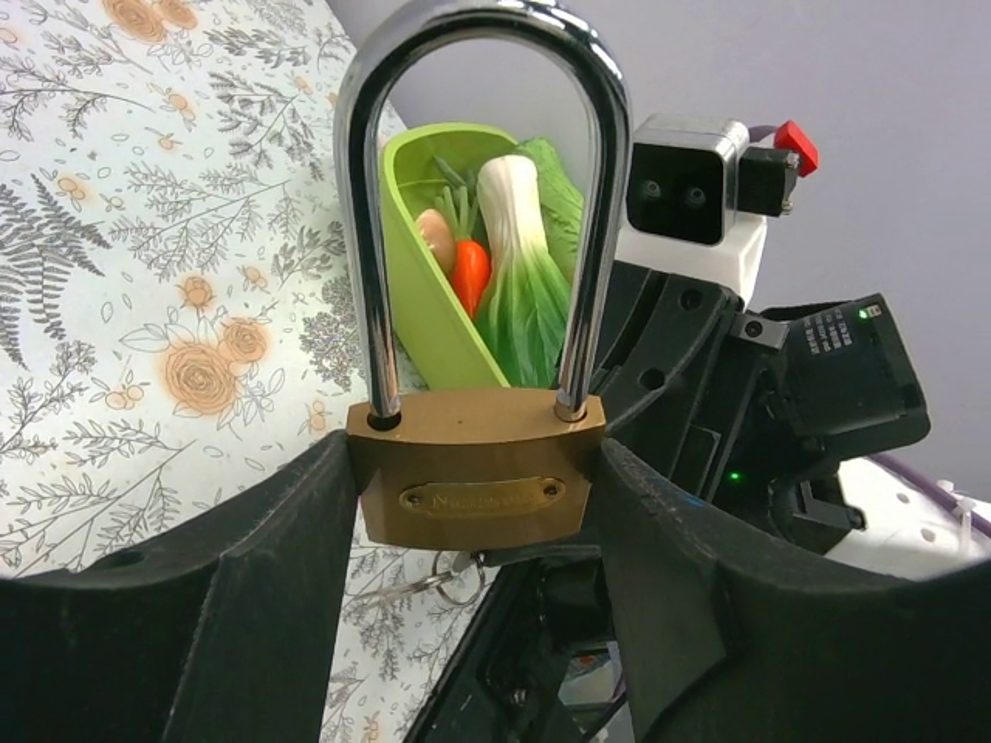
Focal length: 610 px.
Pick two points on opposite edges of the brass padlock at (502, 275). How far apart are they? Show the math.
Actual size ≈ 4.4 cm
Endpoints: (352, 275), (607, 275)
Apparent size = 607 − 352 = 255 px
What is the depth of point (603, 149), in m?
0.09
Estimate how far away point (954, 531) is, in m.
0.32
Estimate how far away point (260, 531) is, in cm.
8.6
